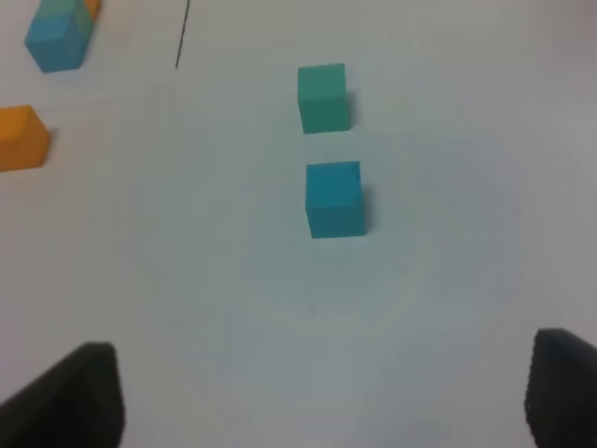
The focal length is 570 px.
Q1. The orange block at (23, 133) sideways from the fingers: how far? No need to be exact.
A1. left: 21 centimeters

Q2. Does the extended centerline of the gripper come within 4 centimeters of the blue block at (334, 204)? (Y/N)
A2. N

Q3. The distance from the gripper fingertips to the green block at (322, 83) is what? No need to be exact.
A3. 35 centimeters

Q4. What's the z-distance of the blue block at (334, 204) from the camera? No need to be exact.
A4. 37 centimeters

